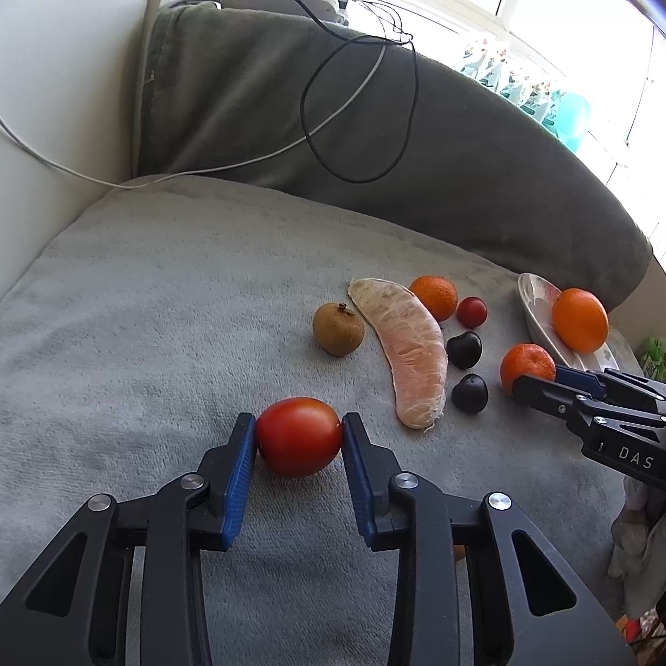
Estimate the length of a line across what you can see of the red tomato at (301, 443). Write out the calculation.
True size ~ 3.1 cm
Endpoints: (287, 398), (311, 475)
Size in the image = sqrt((311 - 287)**2 + (475 - 398)**2) = 81 px
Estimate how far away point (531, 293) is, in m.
0.267
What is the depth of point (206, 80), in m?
0.214
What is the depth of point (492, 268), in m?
0.312
